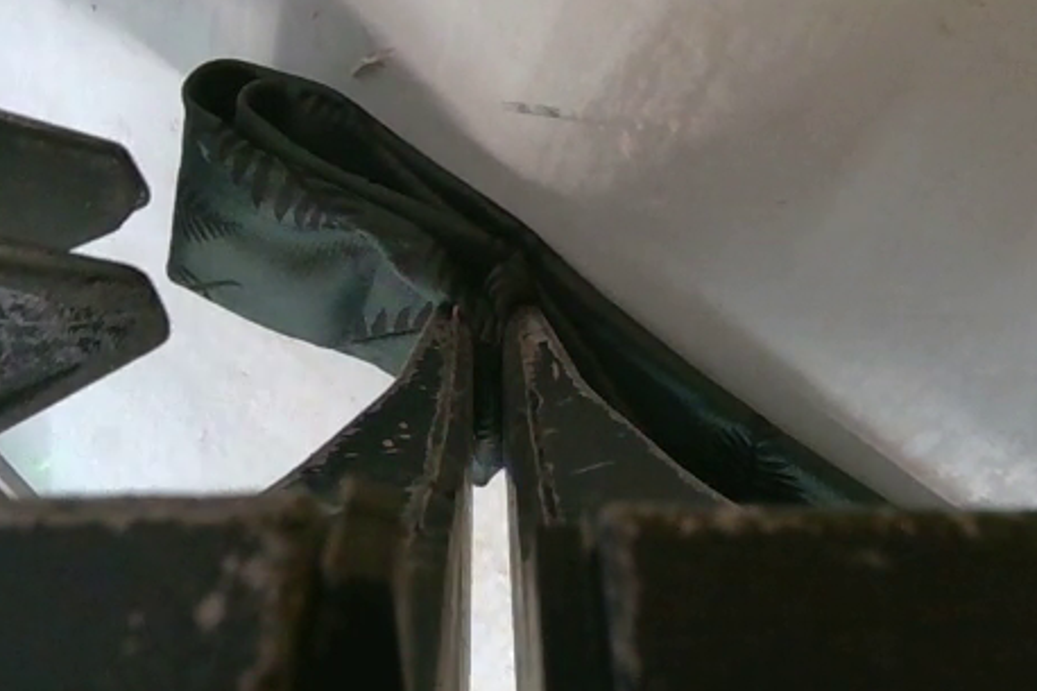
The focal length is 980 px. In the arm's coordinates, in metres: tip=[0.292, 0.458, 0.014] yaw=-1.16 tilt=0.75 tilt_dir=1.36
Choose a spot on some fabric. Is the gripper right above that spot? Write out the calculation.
Fabric: at (336, 239)
Spot straight below the gripper: (517, 302)
Offset right in the image ≈ -0.019 m
Offset up in the image ≈ 0.015 m
Image right, in the arm's axes = (cos(yaw), sin(yaw)) = (cos(-1.16), sin(-1.16)) = (0.399, -0.917)
Image up, in the arm's axes = (-sin(yaw), cos(yaw)) = (0.917, 0.399)
Move = offset right × image right + offset up × image up = -0.019 × (0.399, -0.917) + 0.015 × (0.917, 0.399) = (0.006, 0.023) m
New position = tip + move = (0.292, 0.458) + (0.006, 0.023) = (0.298, 0.481) m
Length of the move = √(0.006² + 0.023²) = 0.024 m
Lined up (within 0.02 m)? 0.024 ≥ 0.02, so no
